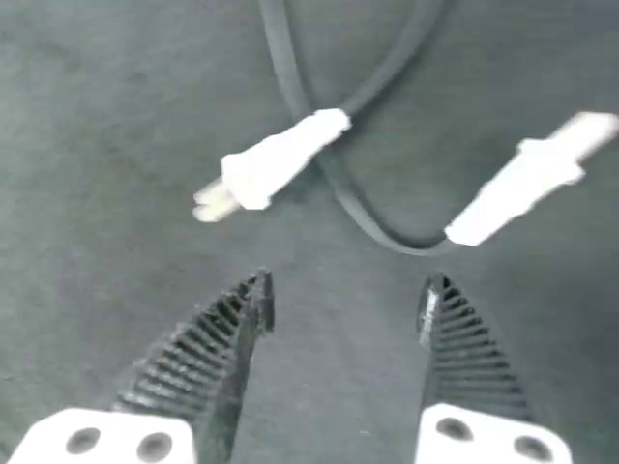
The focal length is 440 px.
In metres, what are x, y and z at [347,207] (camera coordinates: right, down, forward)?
(0.015, -0.006, 0.156)

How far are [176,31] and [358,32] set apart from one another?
61 mm

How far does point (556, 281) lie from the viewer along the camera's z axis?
0.511 feet

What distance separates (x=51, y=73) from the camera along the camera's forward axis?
15.5 cm

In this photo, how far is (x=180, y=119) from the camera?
0.154m

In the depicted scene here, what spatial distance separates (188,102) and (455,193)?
0.098 metres

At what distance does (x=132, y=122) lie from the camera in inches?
6.15

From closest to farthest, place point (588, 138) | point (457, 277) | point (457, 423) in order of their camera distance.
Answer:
point (457, 423) → point (588, 138) → point (457, 277)

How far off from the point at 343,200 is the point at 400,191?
0.066 ft

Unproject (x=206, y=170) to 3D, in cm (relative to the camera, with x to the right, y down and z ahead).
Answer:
(-3.5, -2.0, 15.8)

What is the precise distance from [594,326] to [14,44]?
22.9 cm

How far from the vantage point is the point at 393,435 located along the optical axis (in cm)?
17.6

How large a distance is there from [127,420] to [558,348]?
151 mm

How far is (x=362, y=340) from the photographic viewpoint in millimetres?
167

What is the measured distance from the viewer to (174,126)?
155 mm

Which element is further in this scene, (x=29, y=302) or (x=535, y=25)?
(x=29, y=302)

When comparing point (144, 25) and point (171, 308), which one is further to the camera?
point (171, 308)

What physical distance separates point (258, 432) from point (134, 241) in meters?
0.092

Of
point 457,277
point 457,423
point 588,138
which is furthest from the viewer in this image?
point 457,277

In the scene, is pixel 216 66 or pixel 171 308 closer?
pixel 216 66

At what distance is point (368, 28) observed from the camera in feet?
0.467

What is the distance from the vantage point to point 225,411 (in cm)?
8.6

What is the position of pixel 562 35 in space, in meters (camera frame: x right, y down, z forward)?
(0.081, -0.060, 0.138)
